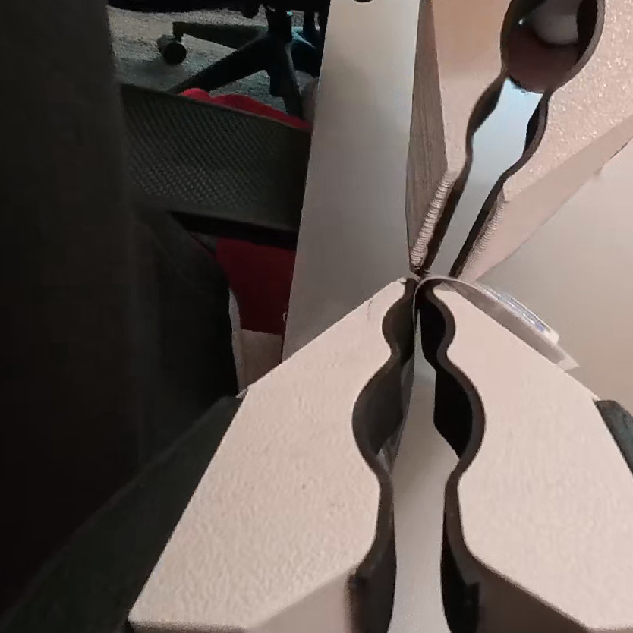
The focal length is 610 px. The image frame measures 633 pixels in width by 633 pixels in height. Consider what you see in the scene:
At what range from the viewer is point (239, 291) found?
0.338m

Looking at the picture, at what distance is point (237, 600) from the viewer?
2.65 inches

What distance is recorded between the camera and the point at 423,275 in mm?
155

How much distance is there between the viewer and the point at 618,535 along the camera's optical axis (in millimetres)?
67

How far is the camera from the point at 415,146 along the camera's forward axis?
15.1 cm

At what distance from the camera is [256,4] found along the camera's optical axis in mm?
321

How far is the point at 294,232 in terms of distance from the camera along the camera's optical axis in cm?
31.8

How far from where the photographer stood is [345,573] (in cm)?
6.8

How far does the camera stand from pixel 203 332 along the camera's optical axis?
24.1 cm

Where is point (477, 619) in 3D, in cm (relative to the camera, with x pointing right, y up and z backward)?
(2.0, -3.7, -7.0)
